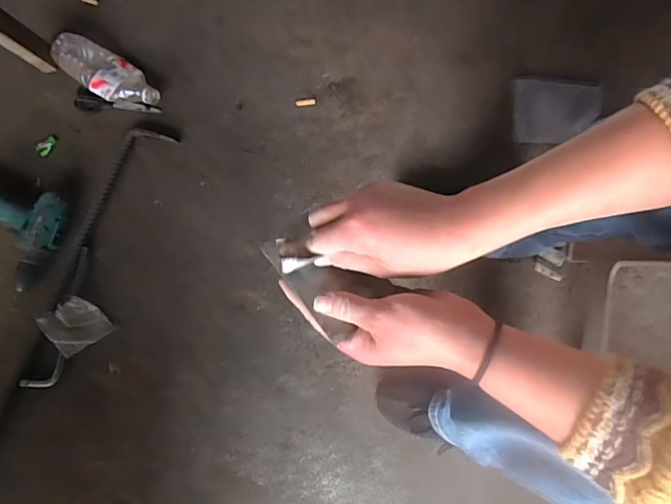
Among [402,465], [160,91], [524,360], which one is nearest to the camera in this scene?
[524,360]

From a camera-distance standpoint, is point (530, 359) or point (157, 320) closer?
point (530, 359)

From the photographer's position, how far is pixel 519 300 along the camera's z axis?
2.939 feet

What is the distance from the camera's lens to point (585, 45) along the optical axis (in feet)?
3.034

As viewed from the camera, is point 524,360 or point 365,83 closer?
point 524,360

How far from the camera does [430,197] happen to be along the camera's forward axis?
0.358 meters

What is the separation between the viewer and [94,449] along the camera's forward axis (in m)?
0.772

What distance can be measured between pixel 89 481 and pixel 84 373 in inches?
6.93

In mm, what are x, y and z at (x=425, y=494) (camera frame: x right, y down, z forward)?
(149, 402, 766)

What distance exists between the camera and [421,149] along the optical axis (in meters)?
0.890

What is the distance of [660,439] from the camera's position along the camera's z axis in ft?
0.896

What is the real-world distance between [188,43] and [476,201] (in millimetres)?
759

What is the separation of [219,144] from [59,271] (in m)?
0.356

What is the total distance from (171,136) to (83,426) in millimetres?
527

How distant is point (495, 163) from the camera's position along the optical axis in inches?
34.85

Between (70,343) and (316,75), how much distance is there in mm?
652

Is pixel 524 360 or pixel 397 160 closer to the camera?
pixel 524 360

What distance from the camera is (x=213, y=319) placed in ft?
2.610

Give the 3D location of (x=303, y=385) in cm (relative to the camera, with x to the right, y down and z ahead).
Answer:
(-5.5, 22.9, 79.4)

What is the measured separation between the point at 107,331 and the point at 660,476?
0.783 metres

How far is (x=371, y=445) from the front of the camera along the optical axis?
2.551 ft

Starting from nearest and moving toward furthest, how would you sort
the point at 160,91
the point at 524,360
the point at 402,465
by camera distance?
the point at 524,360
the point at 402,465
the point at 160,91

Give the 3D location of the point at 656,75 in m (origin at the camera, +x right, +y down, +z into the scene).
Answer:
(0.641, -0.351, 0.921)
